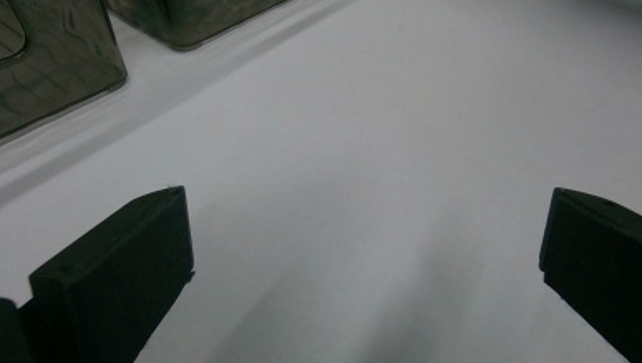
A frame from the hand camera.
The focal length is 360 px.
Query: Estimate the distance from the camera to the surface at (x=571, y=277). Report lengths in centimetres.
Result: ~7.5 cm
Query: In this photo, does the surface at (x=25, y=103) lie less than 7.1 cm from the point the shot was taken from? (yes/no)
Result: no
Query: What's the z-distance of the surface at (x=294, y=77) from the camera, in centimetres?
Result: ~20.5 cm
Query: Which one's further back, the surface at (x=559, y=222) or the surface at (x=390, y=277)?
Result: the surface at (x=390, y=277)
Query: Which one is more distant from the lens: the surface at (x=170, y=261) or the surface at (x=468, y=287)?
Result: the surface at (x=468, y=287)
